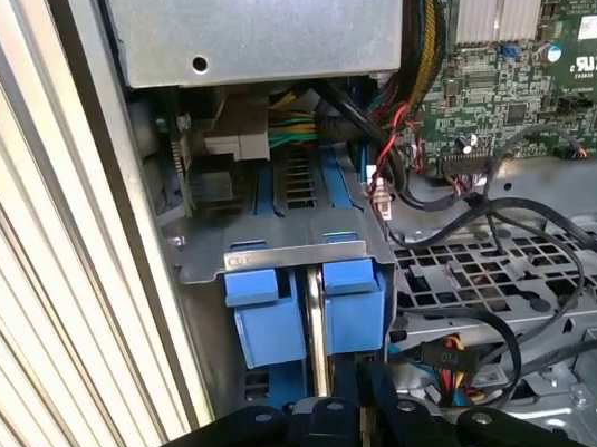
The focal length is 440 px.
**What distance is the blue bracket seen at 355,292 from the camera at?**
approx. 14.8cm

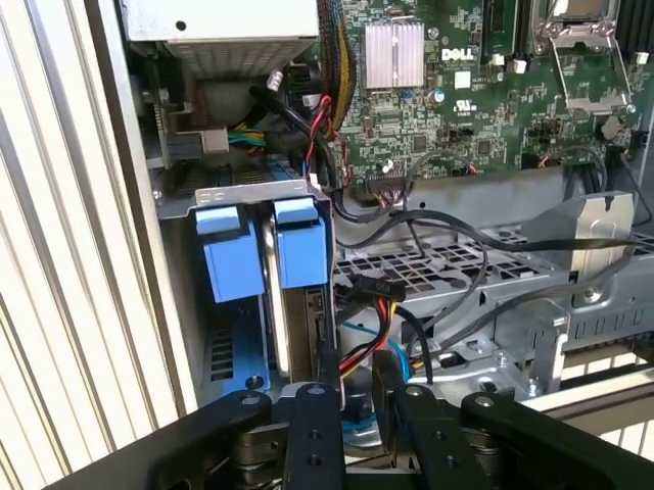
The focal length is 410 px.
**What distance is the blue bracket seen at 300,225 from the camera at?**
approx. 17.4cm

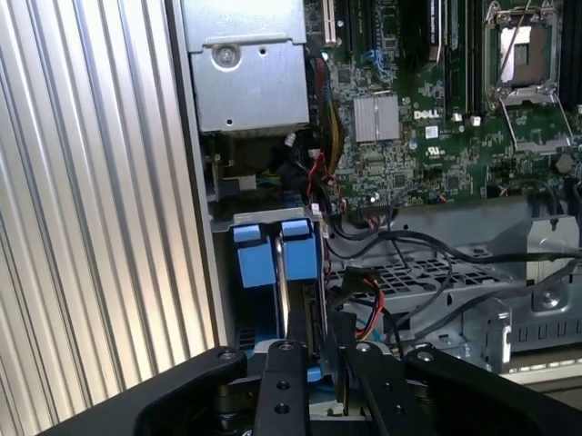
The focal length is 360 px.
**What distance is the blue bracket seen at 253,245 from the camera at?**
approx. 22.9cm

